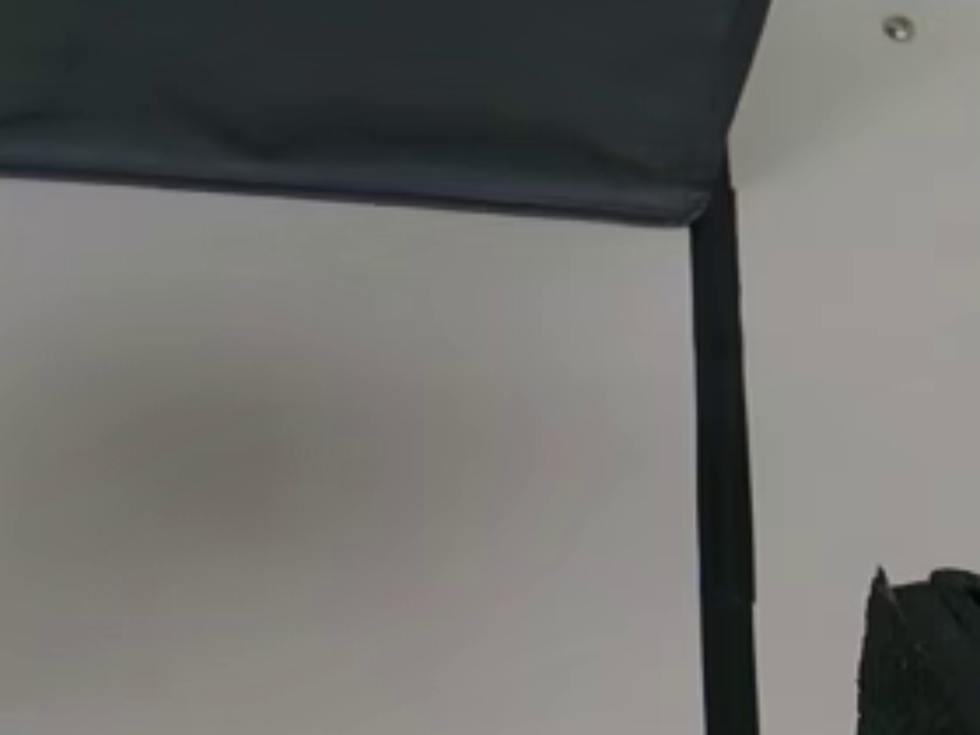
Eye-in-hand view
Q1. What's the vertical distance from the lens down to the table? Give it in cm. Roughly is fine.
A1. 43 cm

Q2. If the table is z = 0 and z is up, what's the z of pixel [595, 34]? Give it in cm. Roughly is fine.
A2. 9 cm

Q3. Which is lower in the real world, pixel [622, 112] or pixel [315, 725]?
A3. pixel [315, 725]

